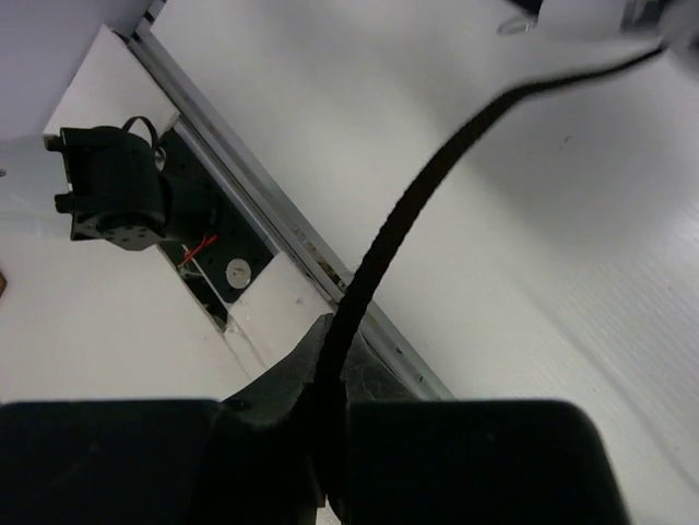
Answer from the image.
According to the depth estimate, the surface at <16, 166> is 28.9 centimeters from the camera.
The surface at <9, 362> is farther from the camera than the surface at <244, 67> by 19.3 centimeters.
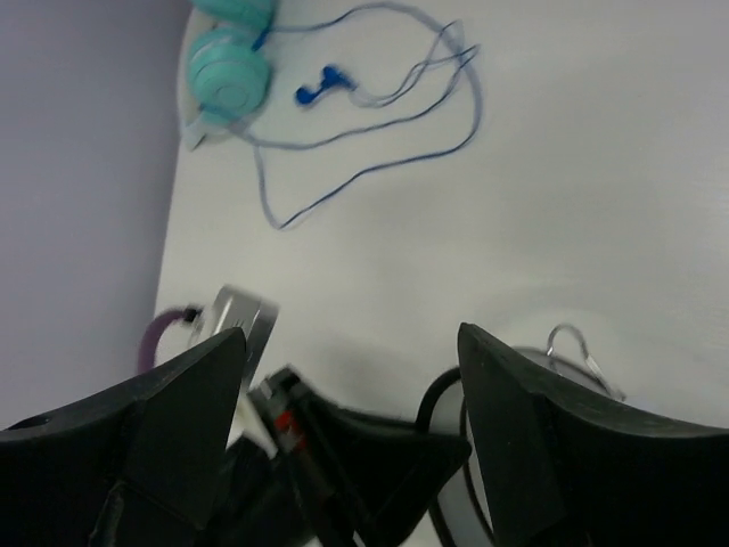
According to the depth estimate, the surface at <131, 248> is 64.7 centimeters from the camera.
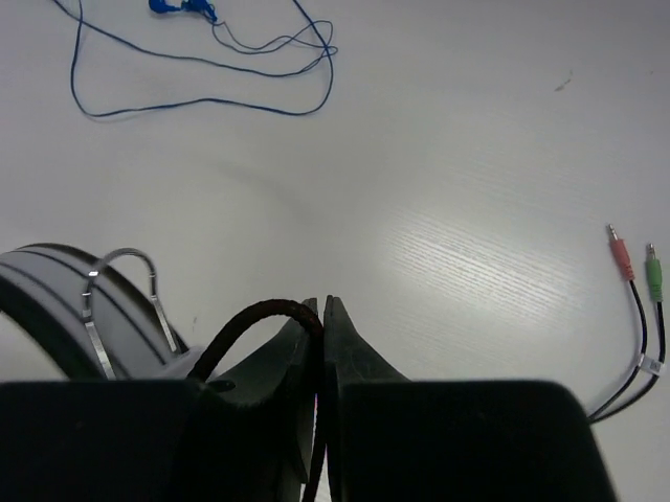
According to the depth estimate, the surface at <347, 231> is 35.5 centimeters from the camera.
